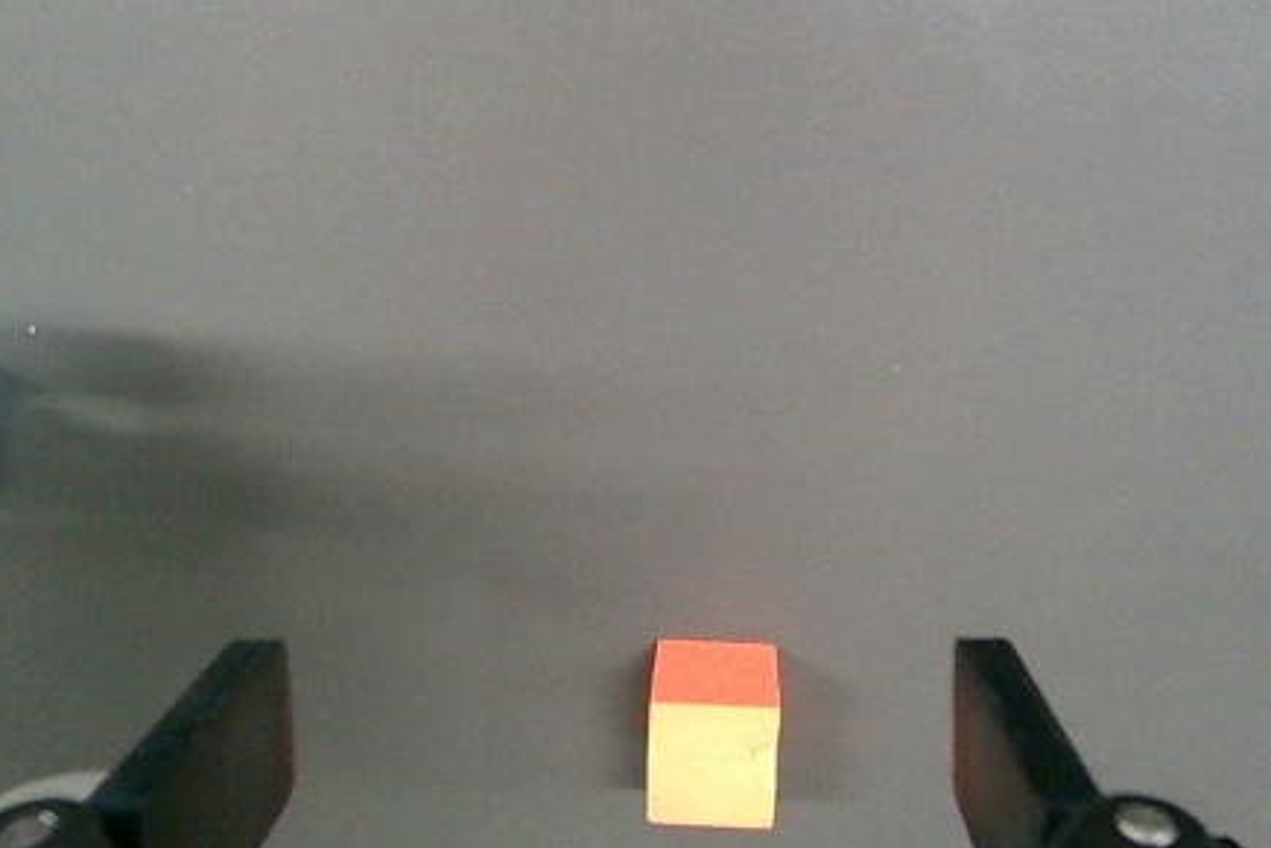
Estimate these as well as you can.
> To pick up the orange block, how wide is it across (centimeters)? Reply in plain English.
Around 6.1cm, I'd say.
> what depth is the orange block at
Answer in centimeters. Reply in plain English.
Its depth is about 52.1cm.
